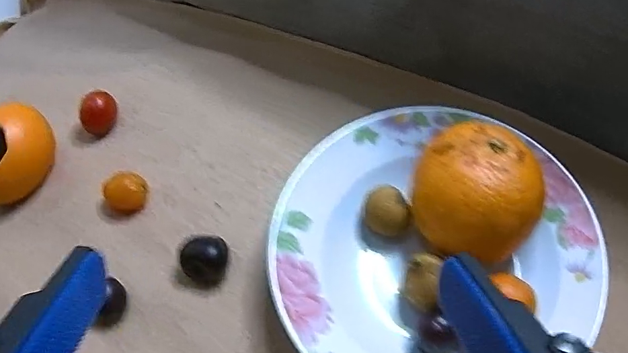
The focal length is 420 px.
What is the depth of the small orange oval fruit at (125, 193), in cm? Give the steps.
Physical span ≈ 2.5 cm
Opposite edges: (125, 171), (125, 213)
Span in pixels = 213 − 171 = 42 px
Depth = focal length × physical span / span in pixels = 420 × 2.5 / 42 = 25.0 cm
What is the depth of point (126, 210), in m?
0.244
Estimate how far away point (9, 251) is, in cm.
22.8
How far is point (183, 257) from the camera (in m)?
0.203
